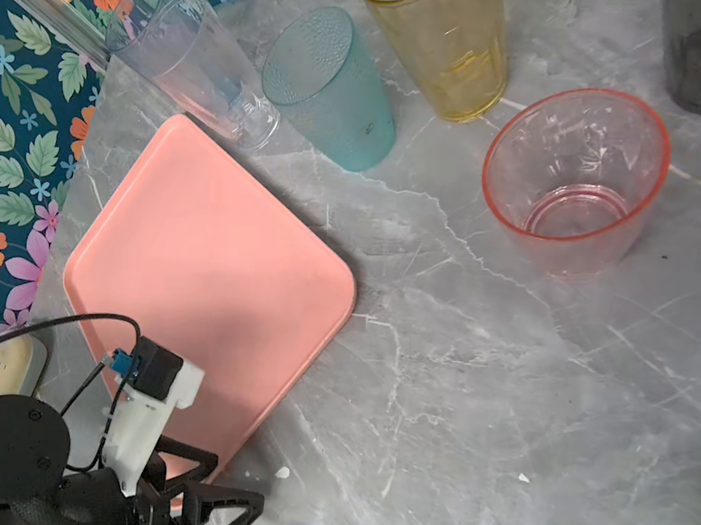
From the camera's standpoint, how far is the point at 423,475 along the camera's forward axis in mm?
334

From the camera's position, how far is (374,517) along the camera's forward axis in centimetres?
33.5

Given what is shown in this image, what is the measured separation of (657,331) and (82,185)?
689 mm

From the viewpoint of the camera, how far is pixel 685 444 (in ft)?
0.97

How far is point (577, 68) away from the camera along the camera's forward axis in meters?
0.40

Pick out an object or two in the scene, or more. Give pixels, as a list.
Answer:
- short pink glass [575,181]

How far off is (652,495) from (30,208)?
2.636ft

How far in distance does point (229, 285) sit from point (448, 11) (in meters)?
0.28

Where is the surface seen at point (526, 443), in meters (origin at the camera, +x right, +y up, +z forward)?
(0.106, -0.108, 0.320)

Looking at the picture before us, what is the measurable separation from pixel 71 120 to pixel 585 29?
721 mm

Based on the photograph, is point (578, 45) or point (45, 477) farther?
point (578, 45)

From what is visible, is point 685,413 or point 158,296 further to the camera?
point 158,296

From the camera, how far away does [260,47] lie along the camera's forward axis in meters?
0.58

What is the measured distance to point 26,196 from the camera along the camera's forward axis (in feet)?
2.21

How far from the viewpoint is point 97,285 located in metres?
0.56

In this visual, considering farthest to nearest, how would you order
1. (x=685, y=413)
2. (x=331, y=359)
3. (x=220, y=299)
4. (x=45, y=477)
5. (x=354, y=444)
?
(x=220, y=299)
(x=331, y=359)
(x=354, y=444)
(x=685, y=413)
(x=45, y=477)

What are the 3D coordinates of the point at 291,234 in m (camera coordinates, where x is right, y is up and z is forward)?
(-0.059, 0.024, 0.454)

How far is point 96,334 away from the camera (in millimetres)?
533
